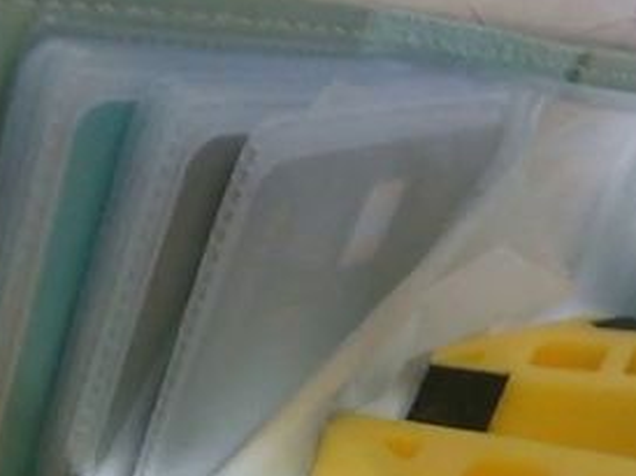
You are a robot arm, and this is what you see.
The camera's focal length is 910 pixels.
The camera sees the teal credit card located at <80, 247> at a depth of 7.8 centimeters.
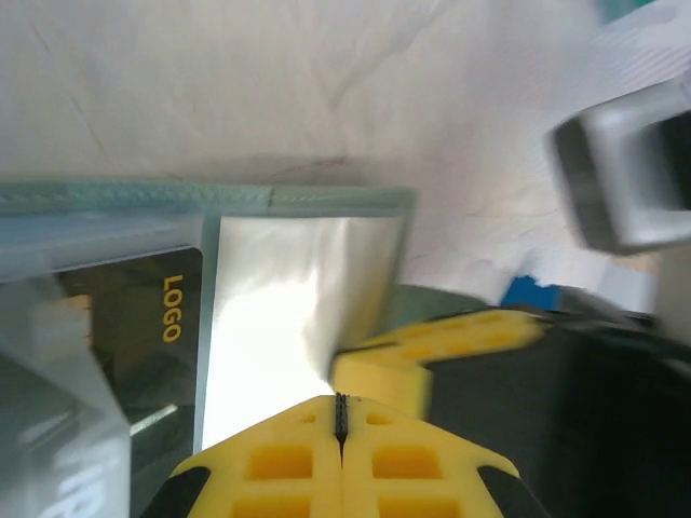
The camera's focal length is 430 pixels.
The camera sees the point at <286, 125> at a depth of 11.0 centimeters.
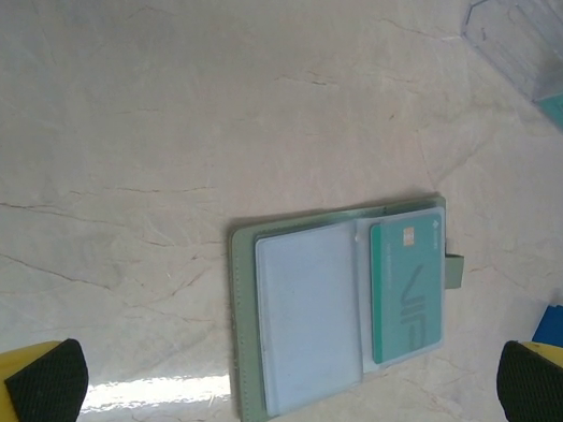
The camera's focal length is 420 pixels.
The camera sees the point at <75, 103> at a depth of 16.4 centimeters.
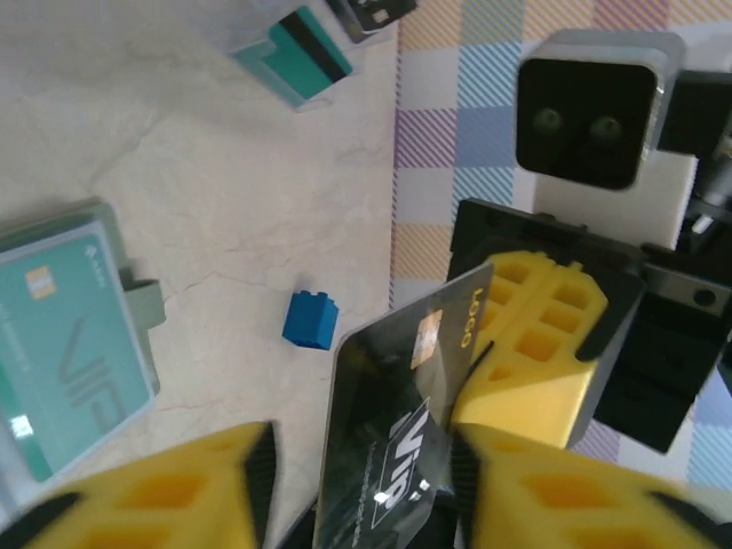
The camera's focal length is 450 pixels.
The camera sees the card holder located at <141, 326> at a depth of 20.9 centimeters.
